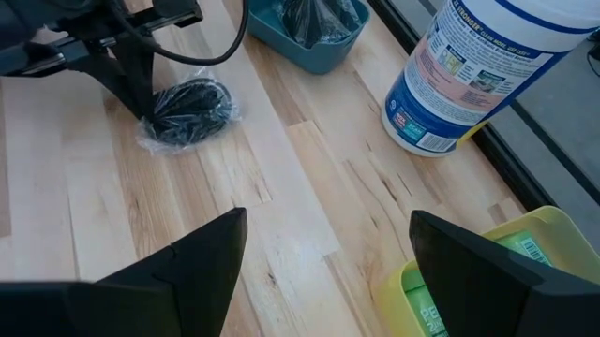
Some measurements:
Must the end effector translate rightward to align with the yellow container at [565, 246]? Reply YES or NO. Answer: YES
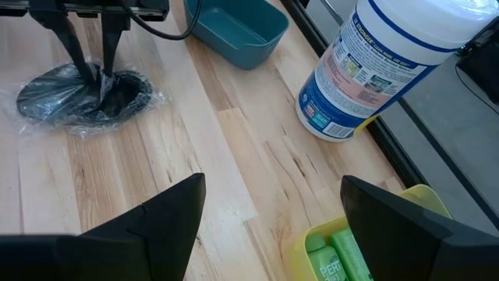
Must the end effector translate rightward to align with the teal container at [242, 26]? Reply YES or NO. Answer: NO
